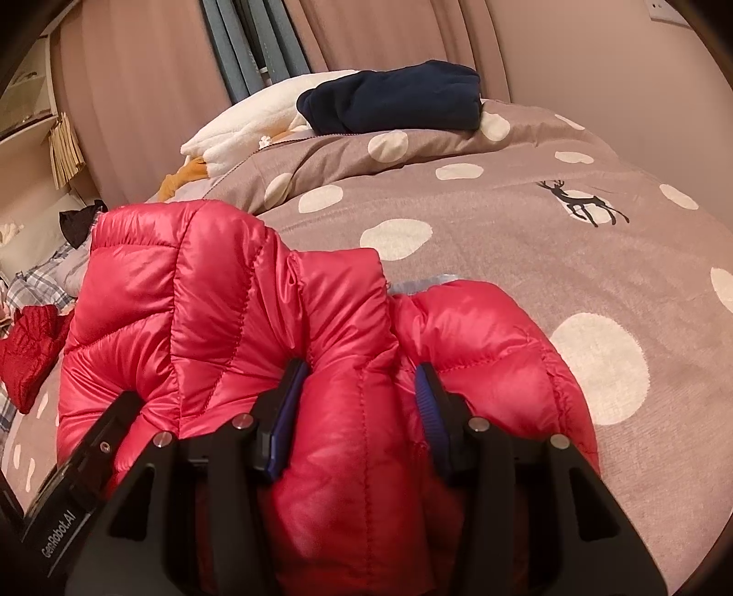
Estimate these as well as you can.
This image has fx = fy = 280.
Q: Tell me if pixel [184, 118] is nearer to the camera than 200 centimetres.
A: Yes
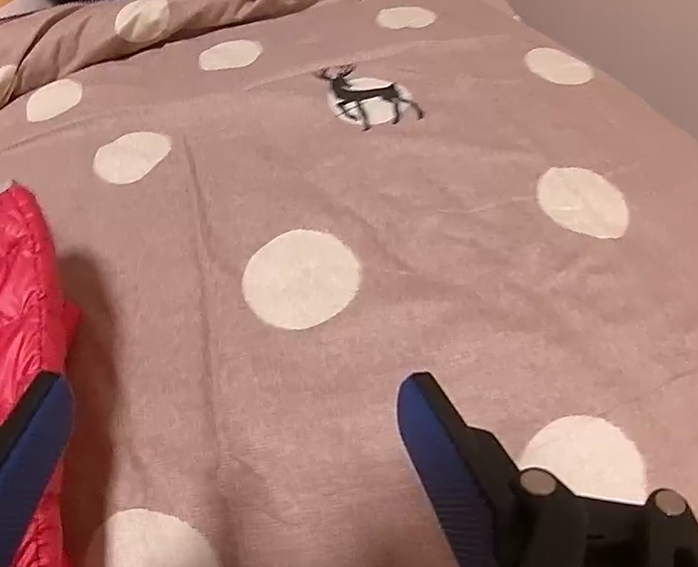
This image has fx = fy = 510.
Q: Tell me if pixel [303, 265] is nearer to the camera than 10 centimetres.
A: No
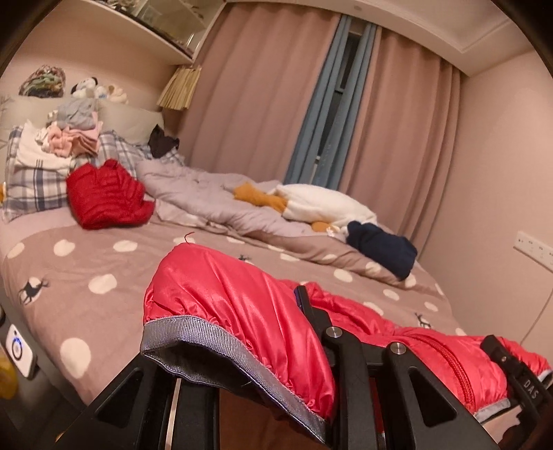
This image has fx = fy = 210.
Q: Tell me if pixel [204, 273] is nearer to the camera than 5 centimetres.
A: No
